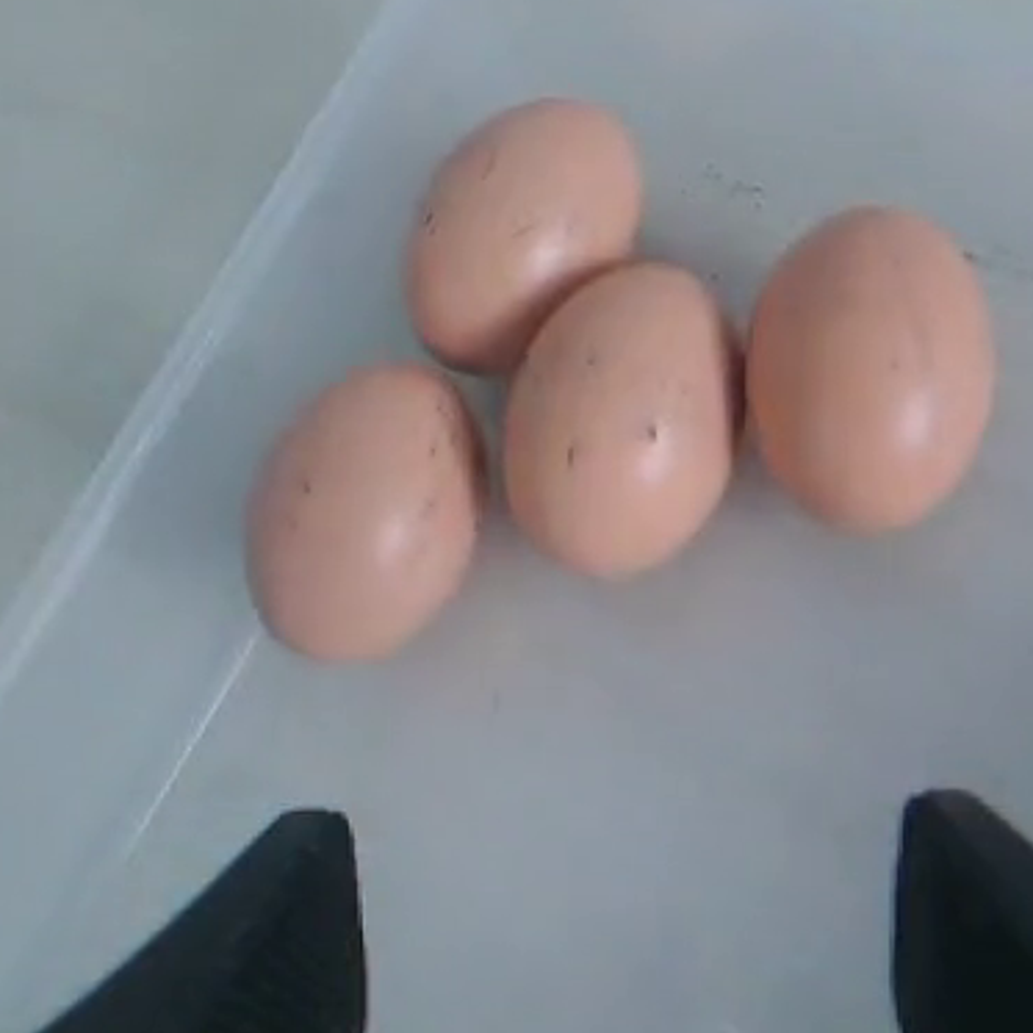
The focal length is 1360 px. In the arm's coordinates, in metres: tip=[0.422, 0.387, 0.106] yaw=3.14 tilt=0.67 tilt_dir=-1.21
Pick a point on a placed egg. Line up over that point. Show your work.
Placed egg: at (535, 200)
Spot straight below the gripper: (794, 904)
Gap right in the image: about -0.040 m
Gap up in the image: about 0.121 m
Image right, in the arm's axes = (cos(yaw), sin(yaw)) = (cos(3.14), sin(3.14)) = (-1.000, 0.002)
Image up, in the arm's axes = (-sin(yaw), cos(yaw)) = (-0.002, -1.000)
Move = gap right * image right + gap up * image up = -0.040 * (-1.000, 0.002) + 0.121 * (-0.002, -1.000) = (0.040, -0.121) m
Target = tip + move = (0.422, 0.387) + (0.040, -0.121) = (0.462, 0.266) m
Length of the move = sqrt(0.040^2 + (-0.121)^2) = 0.127 m
Lined up already (within 0.02 m)? 0.127 >= 0.02, so no
